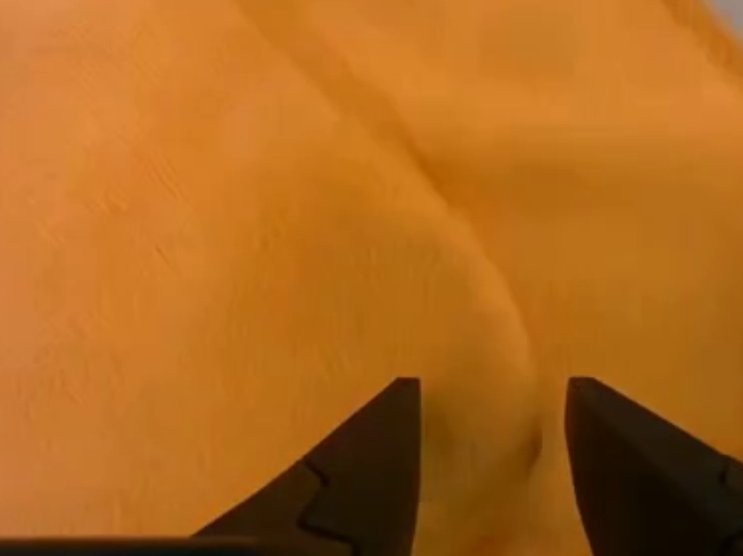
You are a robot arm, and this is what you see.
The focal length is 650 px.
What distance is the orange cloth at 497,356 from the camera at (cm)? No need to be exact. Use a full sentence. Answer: The orange cloth at 497,356 sits 12 cm from the camera.
